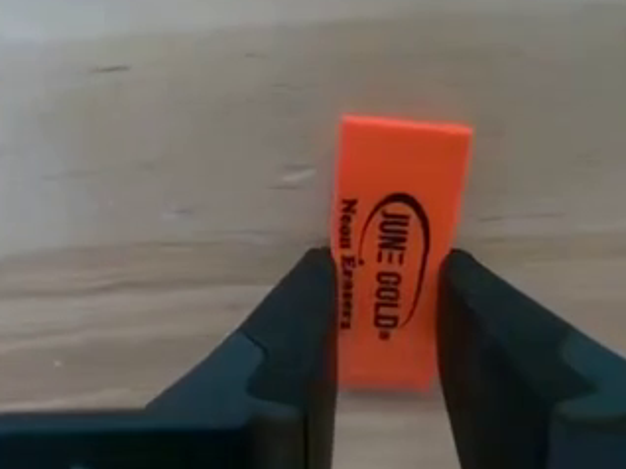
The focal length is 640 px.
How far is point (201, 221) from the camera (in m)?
0.104
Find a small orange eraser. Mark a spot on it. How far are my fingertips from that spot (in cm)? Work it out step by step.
Where the fingertips would meet: at (394, 277), depth: about 10.9 cm
Small orange eraser: at (400, 239), depth: about 9.9 cm
Ahead = object depth - fingertip depth = 9.9 - 10.9 = -1.0 cm
Right of the fingertips: about 0.0 cm
Down from the fingertips: about -0.8 cm
Distance = sqrt(ahead^2 + right^2 + down^2) = sqrt((-1.0)^2 + 0.0^2 + (-0.8)^2) = 1.3 cm
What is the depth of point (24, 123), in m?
0.099
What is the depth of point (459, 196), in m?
0.097
